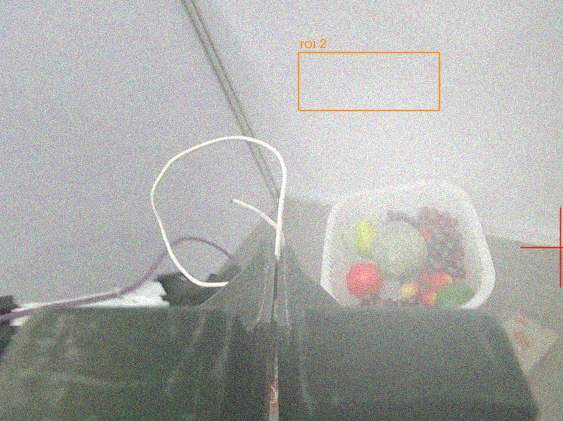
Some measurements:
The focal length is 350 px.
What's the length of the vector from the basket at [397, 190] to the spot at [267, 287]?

about 74.3 centimetres

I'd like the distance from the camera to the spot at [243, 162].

about 108.8 centimetres

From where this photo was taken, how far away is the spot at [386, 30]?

about 64.0 centimetres

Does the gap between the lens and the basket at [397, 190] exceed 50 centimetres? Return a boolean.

true

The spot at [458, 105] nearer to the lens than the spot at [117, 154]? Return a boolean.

true

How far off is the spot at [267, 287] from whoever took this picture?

about 9.6 centimetres

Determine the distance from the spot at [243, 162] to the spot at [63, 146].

about 50.6 centimetres

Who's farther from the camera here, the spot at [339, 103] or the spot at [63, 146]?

the spot at [339, 103]

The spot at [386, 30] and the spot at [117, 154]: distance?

about 62.8 centimetres

